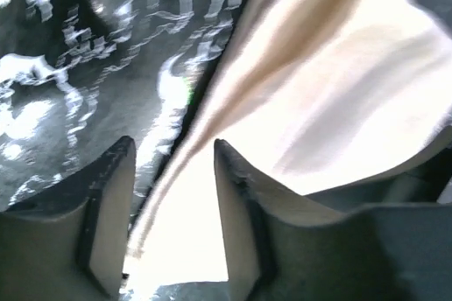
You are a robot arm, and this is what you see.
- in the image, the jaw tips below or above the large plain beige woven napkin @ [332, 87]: Below.
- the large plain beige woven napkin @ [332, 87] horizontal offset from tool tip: Right 113 mm.
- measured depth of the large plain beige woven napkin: 251 mm.
